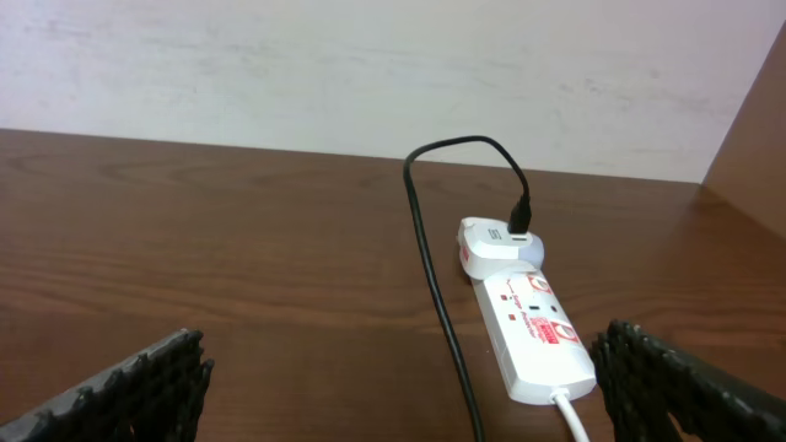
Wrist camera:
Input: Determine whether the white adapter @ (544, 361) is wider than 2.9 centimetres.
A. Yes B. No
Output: A.
